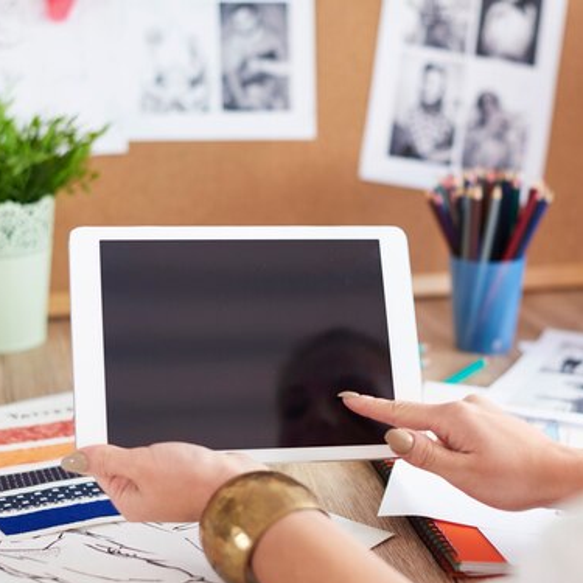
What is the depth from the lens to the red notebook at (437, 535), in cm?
70.7
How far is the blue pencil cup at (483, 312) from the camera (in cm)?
109.7
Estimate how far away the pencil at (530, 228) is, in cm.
108.0
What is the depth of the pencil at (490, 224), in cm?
106.6
